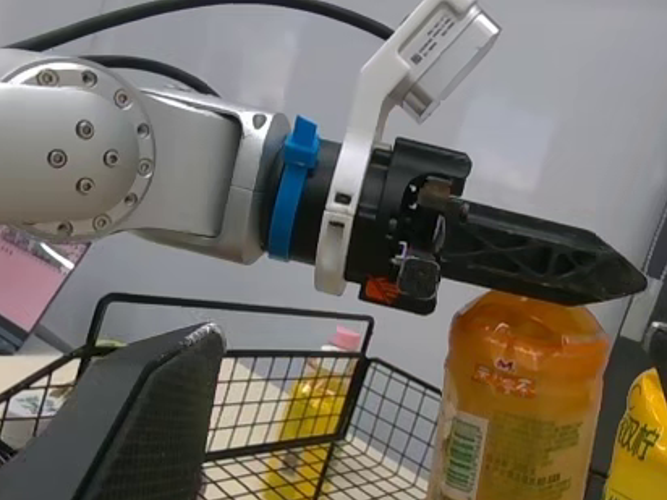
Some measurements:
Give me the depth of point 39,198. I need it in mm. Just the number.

208

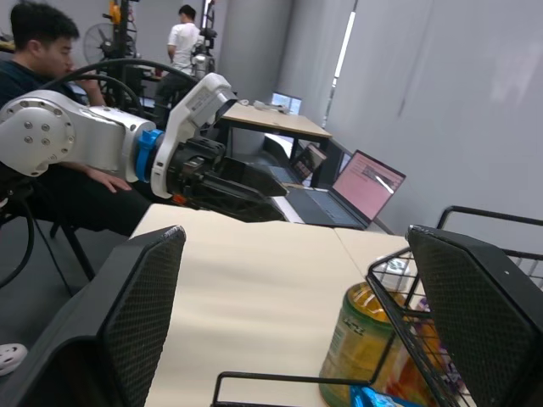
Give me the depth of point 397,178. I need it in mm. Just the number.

1058

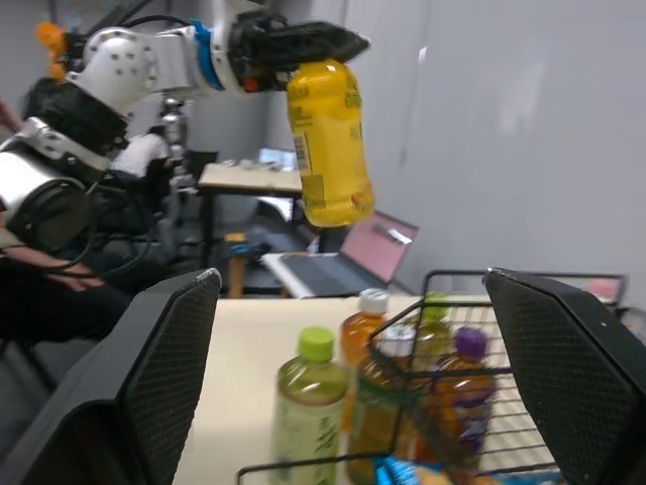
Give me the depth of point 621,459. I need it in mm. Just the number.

62

